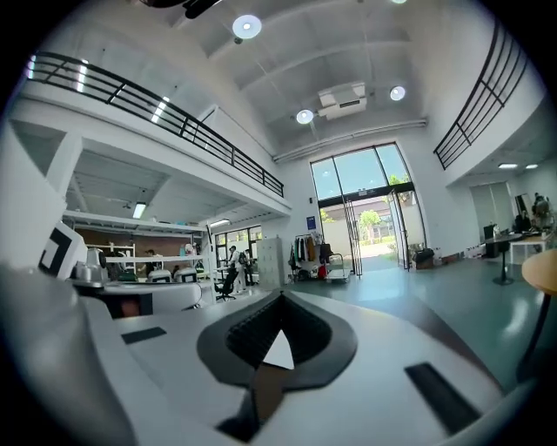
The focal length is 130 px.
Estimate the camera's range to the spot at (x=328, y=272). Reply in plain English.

The spot at (x=328, y=272) sits about 380 cm away.

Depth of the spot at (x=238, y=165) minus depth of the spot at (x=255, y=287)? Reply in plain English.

Something like -144 cm.

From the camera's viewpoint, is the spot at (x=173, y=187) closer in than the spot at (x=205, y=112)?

yes

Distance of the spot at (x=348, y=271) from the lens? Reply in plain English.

Roughly 355 cm from the viewpoint.

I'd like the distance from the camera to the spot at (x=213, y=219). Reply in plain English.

That's 437 cm.

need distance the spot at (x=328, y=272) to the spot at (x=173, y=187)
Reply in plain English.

Just about 461 cm.

